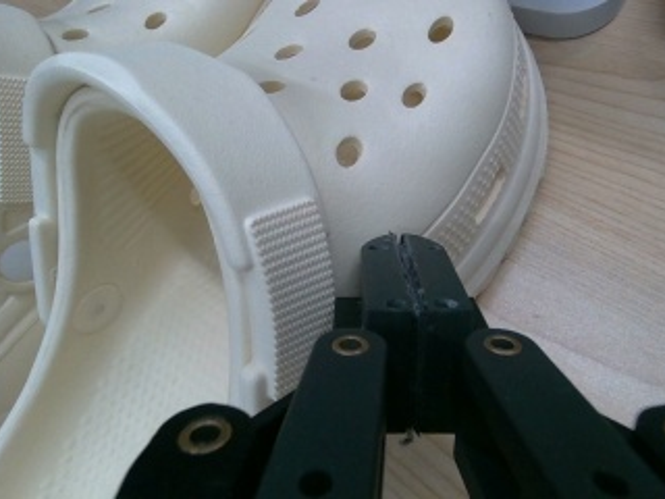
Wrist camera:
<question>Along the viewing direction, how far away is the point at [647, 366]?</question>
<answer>That's 0.126 m.</answer>
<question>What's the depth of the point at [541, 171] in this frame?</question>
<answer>The point at [541, 171] sits about 0.156 m away.</answer>
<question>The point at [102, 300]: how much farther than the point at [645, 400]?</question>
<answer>Close to 0.021 m.</answer>
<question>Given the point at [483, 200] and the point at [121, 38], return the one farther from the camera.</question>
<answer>It would be the point at [121, 38].</answer>
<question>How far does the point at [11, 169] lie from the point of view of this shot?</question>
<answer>About 0.139 m from the camera.</answer>
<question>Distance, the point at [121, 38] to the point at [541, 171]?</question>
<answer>Roughly 0.152 m in a straight line.</answer>
